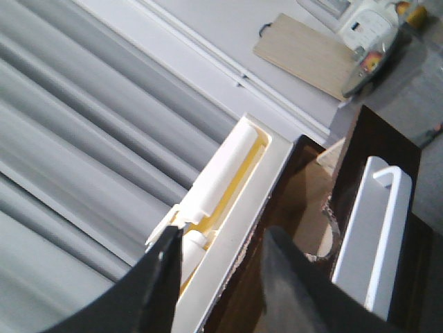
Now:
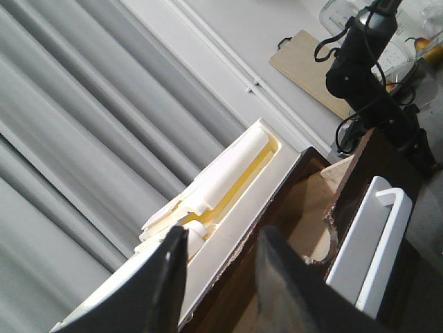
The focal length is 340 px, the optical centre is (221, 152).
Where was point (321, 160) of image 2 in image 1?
[315, 147]
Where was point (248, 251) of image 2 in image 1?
[252, 254]
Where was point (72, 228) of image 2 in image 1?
[80, 252]
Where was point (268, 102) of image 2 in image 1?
[258, 92]
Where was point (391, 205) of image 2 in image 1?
[390, 185]
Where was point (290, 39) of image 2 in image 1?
[270, 25]
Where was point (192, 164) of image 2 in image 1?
[191, 167]
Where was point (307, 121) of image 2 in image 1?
[301, 105]
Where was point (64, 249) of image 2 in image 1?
[76, 274]
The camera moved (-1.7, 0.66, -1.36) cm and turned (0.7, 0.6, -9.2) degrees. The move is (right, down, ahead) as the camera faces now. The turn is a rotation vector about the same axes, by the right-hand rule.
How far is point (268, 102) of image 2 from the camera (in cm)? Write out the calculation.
In image 1: (258, 92)
Lens distortion: small
Corrected for the turn = (258, 92) rotated by (-0.7, -0.6, 9.2) degrees = (263, 103)
Parallax in x = 263 - 268 = -5 px, too small to triangulate
Estimated depth ≈ 119.9 cm
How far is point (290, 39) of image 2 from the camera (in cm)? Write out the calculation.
In image 1: (270, 25)
Lens distortion: small
Corrected for the turn = (270, 25) rotated by (-0.7, -0.6, 9.2) degrees = (285, 39)
Parallax in x = 285 - 290 = -5 px, too small to triangulate
Estimated depth ≈ 133.8 cm
